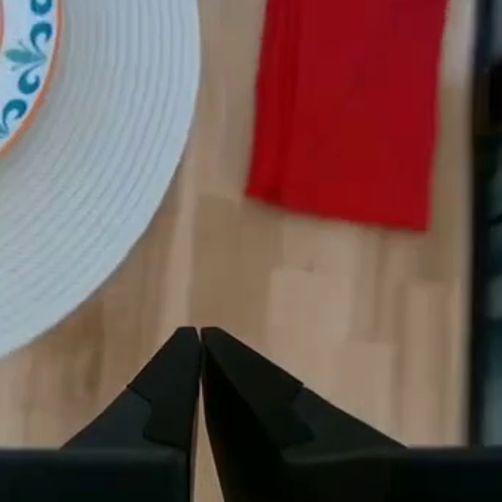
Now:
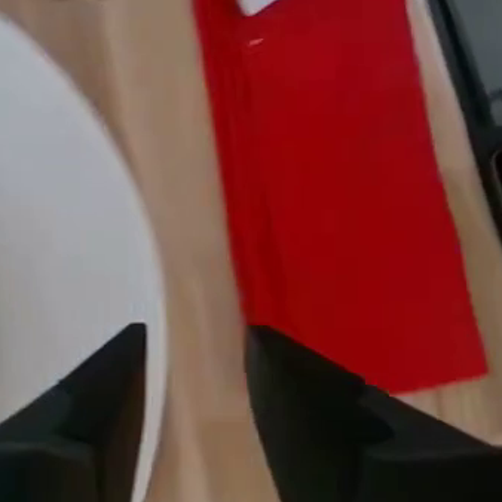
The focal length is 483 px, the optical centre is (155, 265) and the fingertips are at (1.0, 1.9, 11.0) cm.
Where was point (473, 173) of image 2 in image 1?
[466, 93]
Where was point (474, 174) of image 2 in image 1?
[467, 95]
